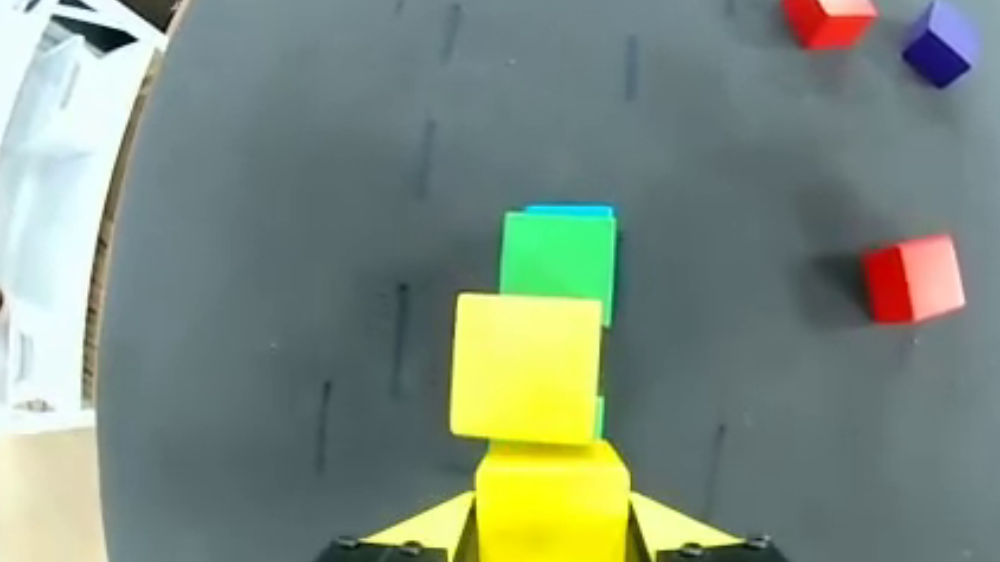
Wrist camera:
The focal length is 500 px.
> More than 18 mm wide: is that true of the yellow cube at (524, 349)?
Yes.
> Straight-line distance, the yellow cube at (524, 349) to the purple cube at (941, 50)?
The purple cube at (941, 50) lies at a distance from the yellow cube at (524, 349) of about 242 mm.
> How far would I have to move to get from the square-edged red cube at (915, 288) to the green cube at (558, 254) in a straight line?
Measured in 3D, the distance from the square-edged red cube at (915, 288) to the green cube at (558, 254) is 136 mm.
